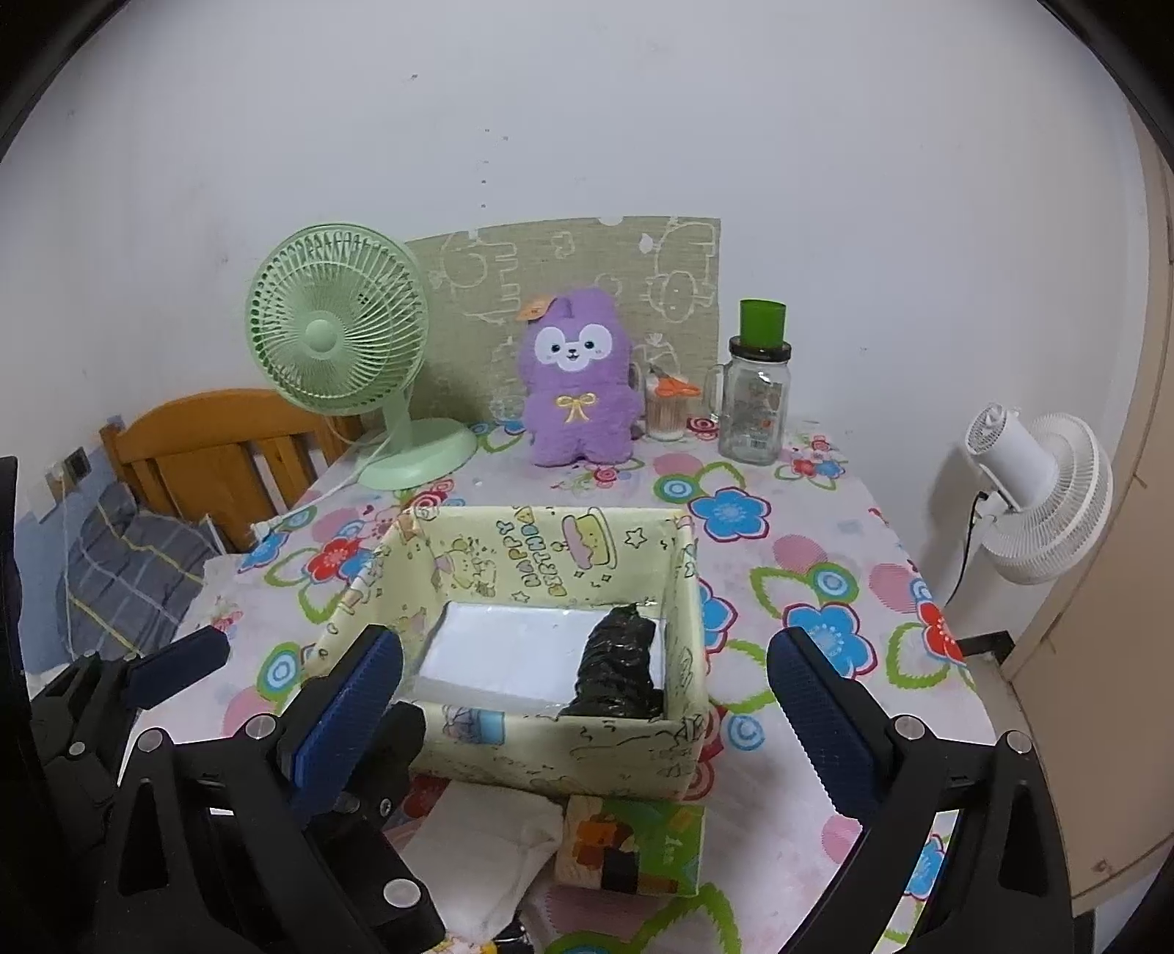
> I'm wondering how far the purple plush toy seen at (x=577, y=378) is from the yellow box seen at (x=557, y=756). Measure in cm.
roughly 40.5 cm
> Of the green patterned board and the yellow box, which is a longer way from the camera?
the green patterned board
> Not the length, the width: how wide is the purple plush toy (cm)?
roughly 12.8 cm
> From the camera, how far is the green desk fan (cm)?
roughly 37.9 cm
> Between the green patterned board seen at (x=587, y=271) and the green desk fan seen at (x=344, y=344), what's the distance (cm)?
roughly 31.6 cm
